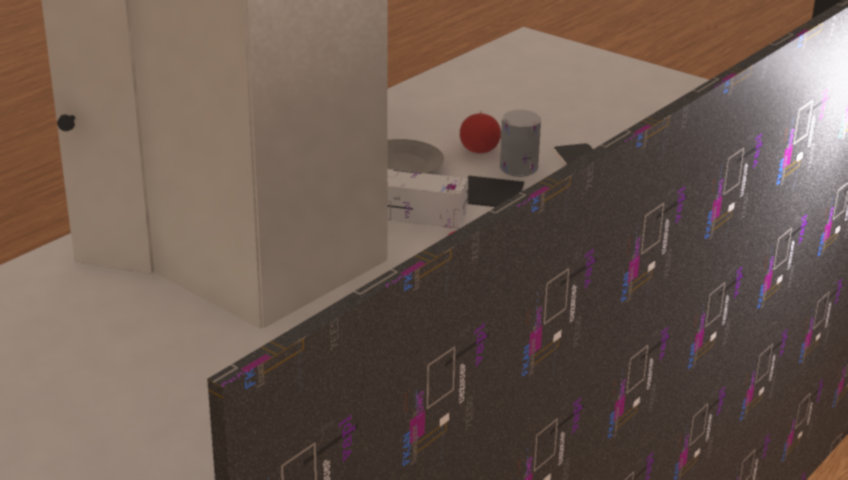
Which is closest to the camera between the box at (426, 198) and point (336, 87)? Point (336, 87).
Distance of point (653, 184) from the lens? 1.79 metres.
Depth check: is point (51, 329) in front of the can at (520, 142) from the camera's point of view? Yes.
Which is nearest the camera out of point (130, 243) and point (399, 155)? Point (130, 243).
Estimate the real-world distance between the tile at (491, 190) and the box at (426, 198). 0.18 metres.
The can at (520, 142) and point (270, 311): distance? 0.67 metres.
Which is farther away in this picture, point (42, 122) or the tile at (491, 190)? Point (42, 122).
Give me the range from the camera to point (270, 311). 2.14 metres.
